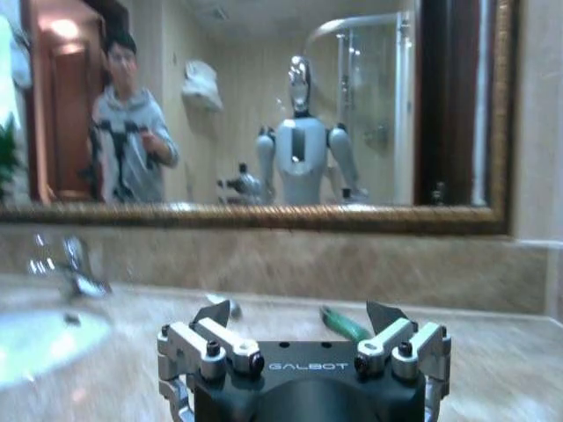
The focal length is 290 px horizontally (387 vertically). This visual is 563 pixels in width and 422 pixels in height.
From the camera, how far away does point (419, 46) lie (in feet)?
5.057

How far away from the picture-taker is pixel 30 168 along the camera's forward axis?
59.52 inches

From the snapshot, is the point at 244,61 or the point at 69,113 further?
the point at 244,61

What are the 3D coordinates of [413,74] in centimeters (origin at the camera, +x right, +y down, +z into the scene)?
(70.8, -59.9, 156.9)

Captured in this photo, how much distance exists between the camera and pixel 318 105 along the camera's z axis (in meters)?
2.604

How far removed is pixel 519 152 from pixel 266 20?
2523 mm

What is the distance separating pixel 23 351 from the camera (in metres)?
0.501

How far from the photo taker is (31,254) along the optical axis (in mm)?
855

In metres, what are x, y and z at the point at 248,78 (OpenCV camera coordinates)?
(-0.374, -1.077, 2.919)

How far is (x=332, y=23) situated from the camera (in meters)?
2.202

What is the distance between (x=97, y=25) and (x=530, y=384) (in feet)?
8.736

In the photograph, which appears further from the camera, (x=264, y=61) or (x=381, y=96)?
(x=264, y=61)

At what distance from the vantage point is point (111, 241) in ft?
2.658

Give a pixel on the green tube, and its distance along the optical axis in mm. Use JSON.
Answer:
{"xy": [343, 324], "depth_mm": 547}

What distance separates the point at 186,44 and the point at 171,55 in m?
0.239

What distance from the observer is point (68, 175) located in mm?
2086

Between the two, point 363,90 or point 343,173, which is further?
point 363,90

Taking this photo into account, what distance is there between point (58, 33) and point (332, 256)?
2.544 metres
